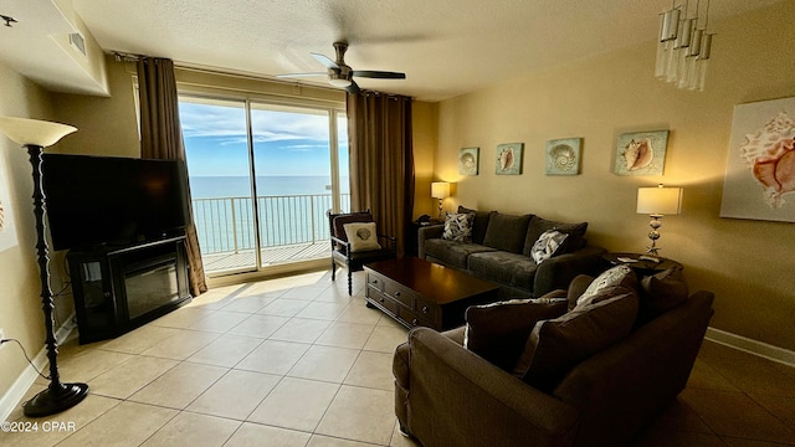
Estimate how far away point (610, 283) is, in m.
1.61
